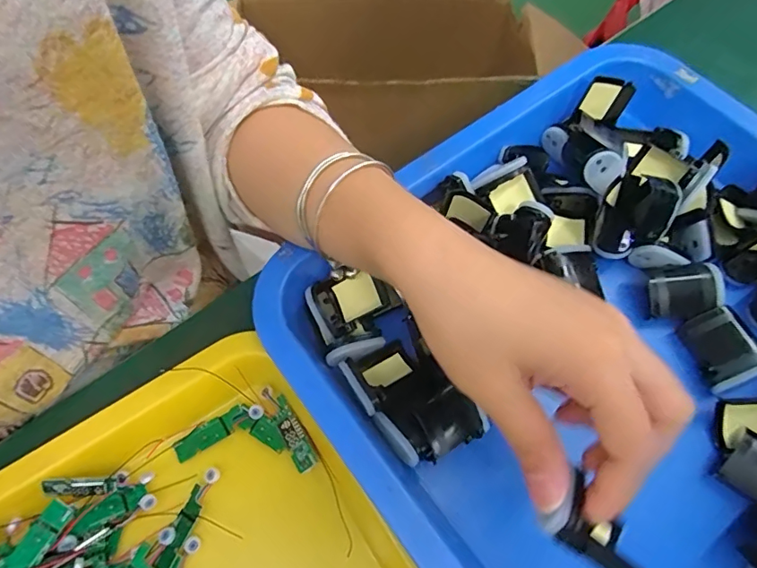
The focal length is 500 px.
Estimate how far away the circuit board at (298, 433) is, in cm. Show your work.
Opposite edges: (275, 398), (310, 469)
Real size ≈ 4.3 cm
Size in pixels = √((310 - 275)² + (469 - 398)²) = 79 px
Depth = focal length · real size / size in pixels = 500 · 4.3 / 79 = 27.2 cm
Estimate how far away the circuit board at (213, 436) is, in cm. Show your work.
Opposite edges: (174, 451), (248, 412)
Real size ≈ 4.6 cm
Size in pixels = √((248 - 174)² + (451 - 412)²) = 84 px
Depth = focal length · real size / size in pixels = 500 · 4.6 / 84 = 27.4 cm
